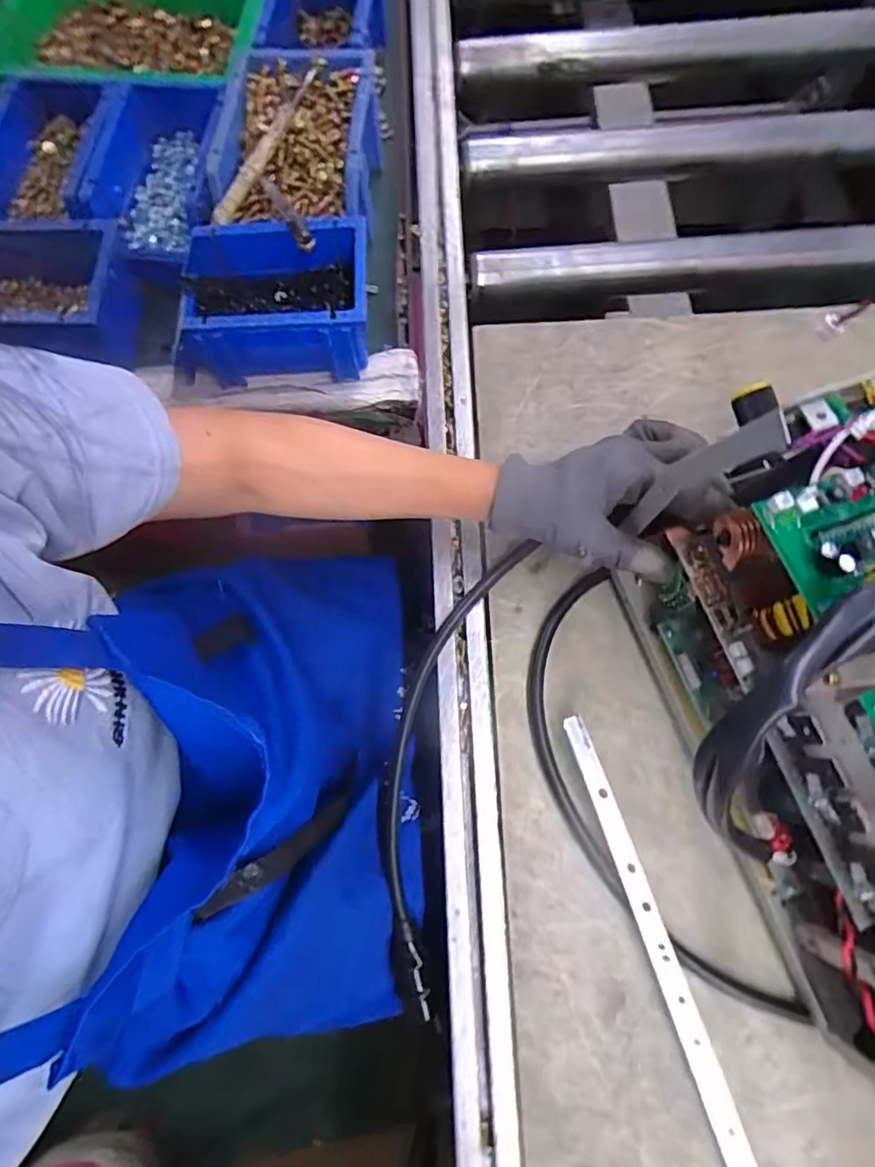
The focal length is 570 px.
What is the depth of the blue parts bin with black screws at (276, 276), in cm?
46.7
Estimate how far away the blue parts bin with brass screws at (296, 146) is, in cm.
50.3
